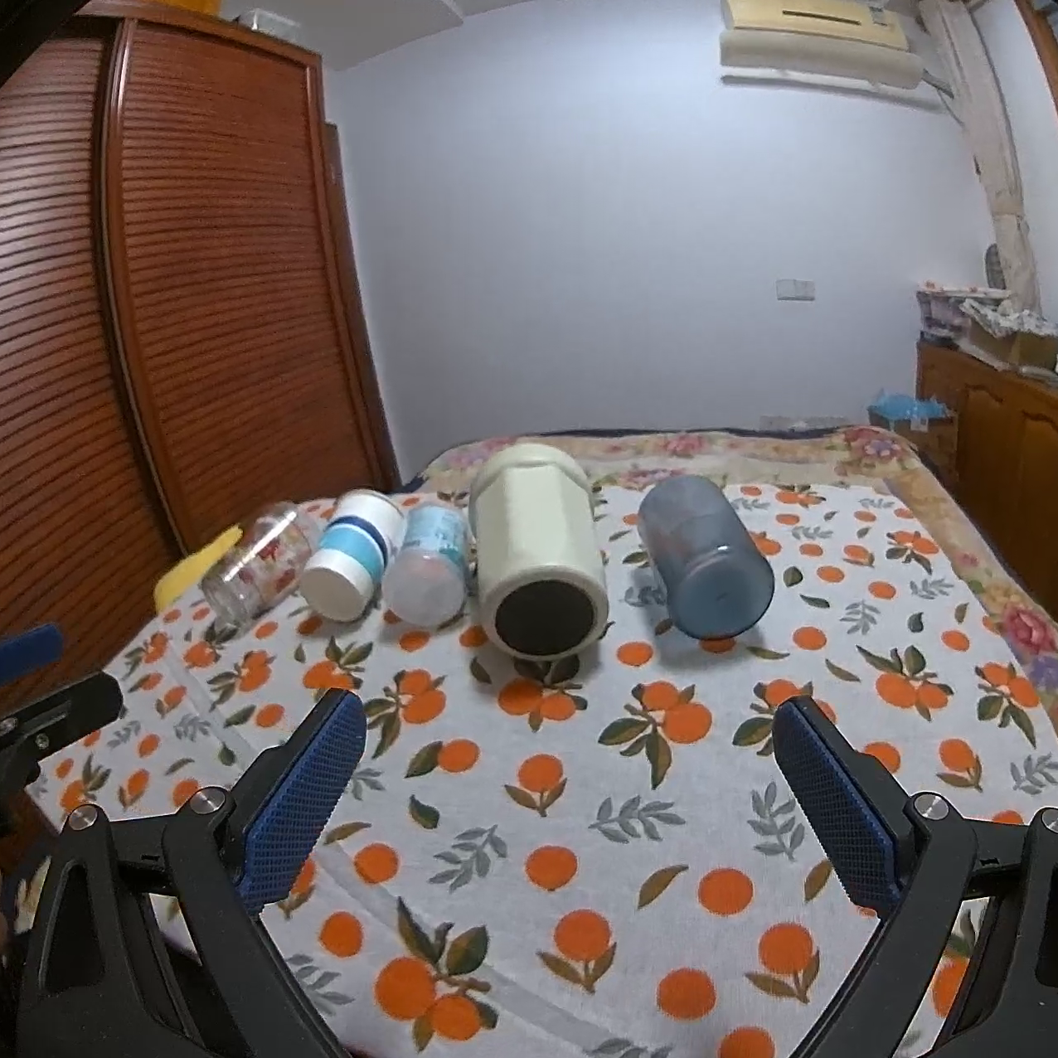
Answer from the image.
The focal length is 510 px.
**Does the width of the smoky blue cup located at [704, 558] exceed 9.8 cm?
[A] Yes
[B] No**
[B] No

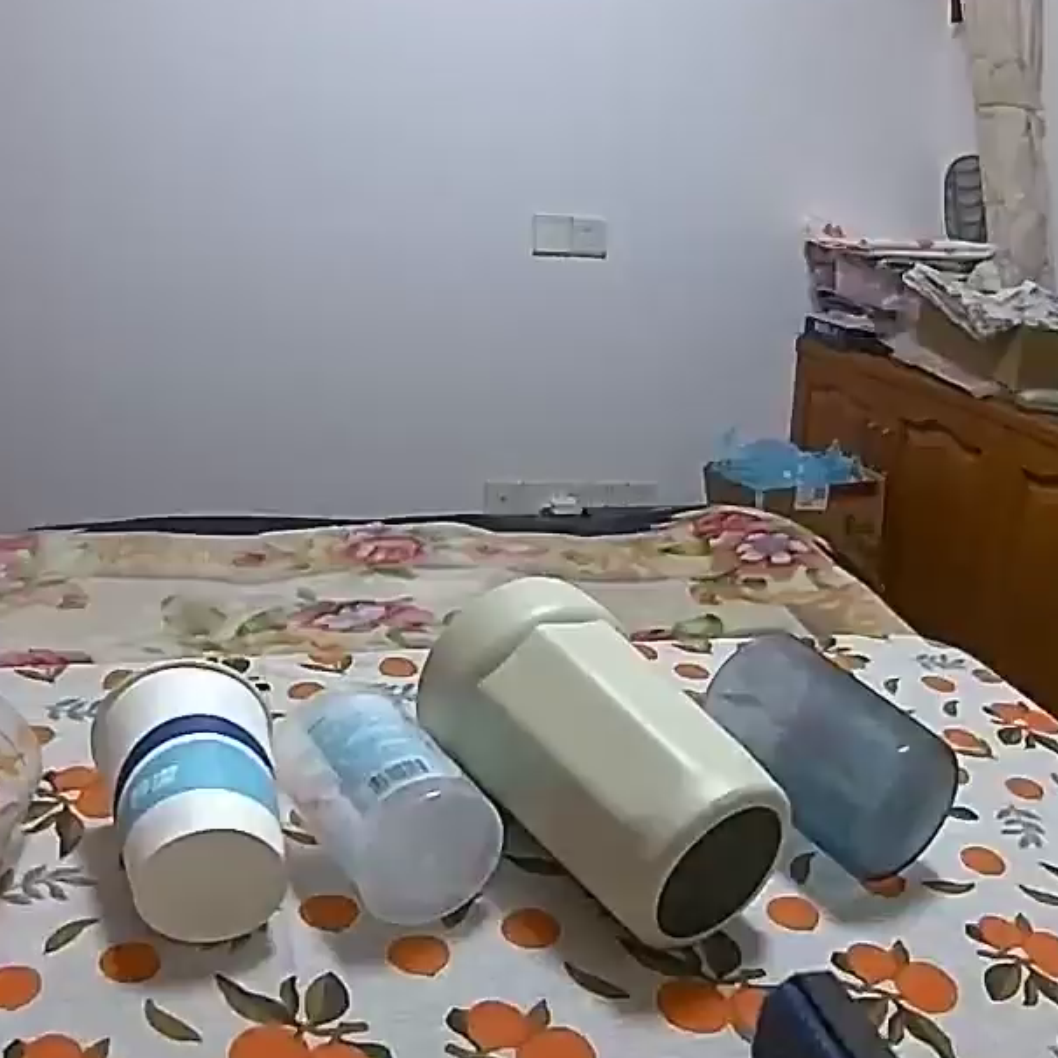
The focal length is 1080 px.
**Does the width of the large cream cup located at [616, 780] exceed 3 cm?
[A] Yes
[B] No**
[A] Yes

